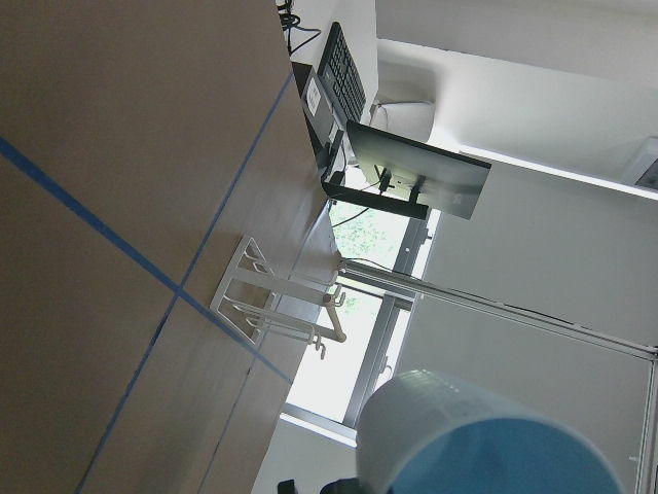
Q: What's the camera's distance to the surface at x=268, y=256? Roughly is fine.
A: 90 centimetres
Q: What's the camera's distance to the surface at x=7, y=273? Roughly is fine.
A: 38 centimetres
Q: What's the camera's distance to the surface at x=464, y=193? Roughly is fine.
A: 117 centimetres
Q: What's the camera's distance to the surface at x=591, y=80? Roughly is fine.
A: 208 centimetres
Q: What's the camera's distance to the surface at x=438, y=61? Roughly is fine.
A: 229 centimetres
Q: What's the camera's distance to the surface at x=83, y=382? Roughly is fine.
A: 50 centimetres
